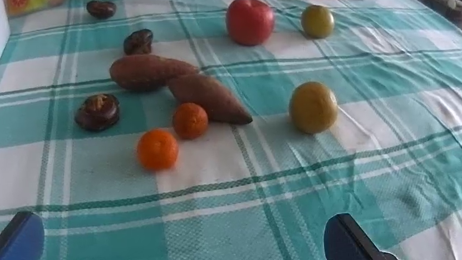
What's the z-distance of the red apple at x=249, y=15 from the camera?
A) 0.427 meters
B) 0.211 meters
A) 0.427 meters
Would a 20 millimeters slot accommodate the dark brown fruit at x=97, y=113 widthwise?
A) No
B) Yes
A) No
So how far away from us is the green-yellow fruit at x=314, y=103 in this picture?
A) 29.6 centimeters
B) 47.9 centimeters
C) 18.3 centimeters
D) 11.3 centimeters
A) 29.6 centimeters
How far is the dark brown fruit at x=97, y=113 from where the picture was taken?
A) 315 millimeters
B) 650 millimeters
A) 315 millimeters
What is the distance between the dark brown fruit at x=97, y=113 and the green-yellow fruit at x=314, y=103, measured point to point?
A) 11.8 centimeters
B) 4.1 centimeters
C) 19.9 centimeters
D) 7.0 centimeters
C) 19.9 centimeters
